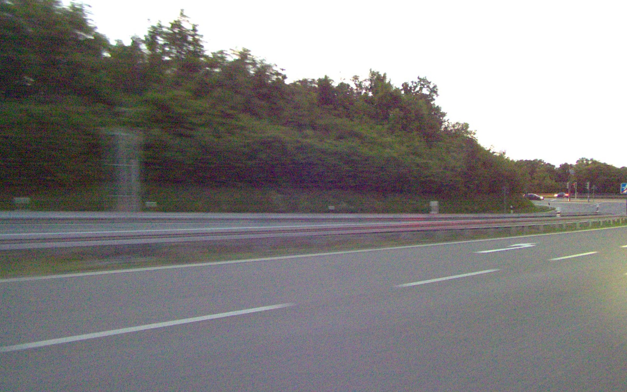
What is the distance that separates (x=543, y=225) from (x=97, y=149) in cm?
2786

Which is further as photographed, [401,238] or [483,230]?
[483,230]

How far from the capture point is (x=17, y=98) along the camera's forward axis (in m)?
23.2

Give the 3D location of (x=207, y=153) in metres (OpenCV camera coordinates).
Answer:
(-7.03, -2.71, 22.85)

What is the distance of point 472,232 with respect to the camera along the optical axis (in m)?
16.8

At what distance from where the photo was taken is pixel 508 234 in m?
17.0

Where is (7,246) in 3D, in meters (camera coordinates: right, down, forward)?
(-6.18, 0.99, 6.94)

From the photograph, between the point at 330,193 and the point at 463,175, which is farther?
the point at 463,175

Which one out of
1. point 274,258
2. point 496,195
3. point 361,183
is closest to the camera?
point 274,258

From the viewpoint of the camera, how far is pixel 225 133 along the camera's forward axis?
24555mm

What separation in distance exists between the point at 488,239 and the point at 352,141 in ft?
58.5

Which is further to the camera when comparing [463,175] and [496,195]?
[496,195]

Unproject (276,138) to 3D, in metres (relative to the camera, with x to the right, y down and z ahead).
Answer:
(-2.78, -4.20, 25.97)

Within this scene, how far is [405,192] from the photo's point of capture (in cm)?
3253

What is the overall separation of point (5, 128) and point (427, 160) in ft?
108

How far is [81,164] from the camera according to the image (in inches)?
770

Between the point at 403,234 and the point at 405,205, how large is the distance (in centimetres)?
1720

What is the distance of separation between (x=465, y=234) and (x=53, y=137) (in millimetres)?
22302

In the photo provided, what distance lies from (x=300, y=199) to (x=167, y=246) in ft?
53.0

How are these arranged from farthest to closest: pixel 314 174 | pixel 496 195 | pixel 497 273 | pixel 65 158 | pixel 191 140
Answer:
pixel 496 195 → pixel 314 174 → pixel 191 140 → pixel 65 158 → pixel 497 273

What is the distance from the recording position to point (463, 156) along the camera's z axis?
124 feet

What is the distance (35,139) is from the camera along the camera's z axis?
18.4m

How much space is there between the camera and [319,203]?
2605 cm
